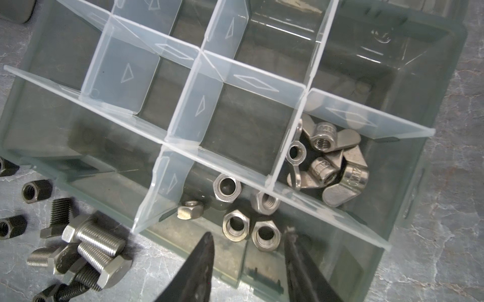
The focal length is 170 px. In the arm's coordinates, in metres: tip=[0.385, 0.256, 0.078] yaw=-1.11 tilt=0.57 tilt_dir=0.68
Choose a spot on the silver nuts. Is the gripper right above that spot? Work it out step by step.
Silver nuts: pixel (236, 224)
Where the gripper would land: (256, 211)
Gap right in the image ≈ -0.018 m
Gap up in the image ≈ -0.010 m
Image right, in the arm's axes = (cos(yaw), sin(yaw)) = (cos(-1.11), sin(-1.11)) = (0.445, -0.896)
Image up, in the arm's axes = (-sin(yaw), cos(yaw)) = (0.896, 0.445)
Move = gap right × image right + gap up × image up = -0.018 × (0.445, -0.896) + (-0.010) × (0.896, 0.445) = (-0.017, 0.012) m
Goal = tip + move = (0.385, 0.256) + (-0.017, 0.012) = (0.368, 0.268) m
Distance to move = √((-0.017)² + 0.012²) = 0.021 m
Lined up (within 0.02 m)? 0.021 ≥ 0.02, so no
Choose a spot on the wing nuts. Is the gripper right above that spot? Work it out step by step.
Wing nuts: pixel (327, 162)
Where the gripper would land: (256, 211)
Gap right in the image ≈ 0.058 m
Gap up in the image ≈ 0.044 m
Image right, in the arm's axes = (cos(yaw), sin(yaw)) = (cos(-1.11), sin(-1.11)) = (0.445, -0.896)
Image up, in the arm's axes = (-sin(yaw), cos(yaw)) = (0.896, 0.445)
Move = gap right × image right + gap up × image up = 0.058 × (0.445, -0.896) + 0.044 × (0.896, 0.445) = (0.065, -0.032) m
Goal = tip + move = (0.385, 0.256) + (0.065, -0.032) = (0.450, 0.224) m
Distance to move = √(0.065² + (-0.032)²) = 0.072 m
Lined up (within 0.02 m)? 0.072 ≥ 0.02, so no
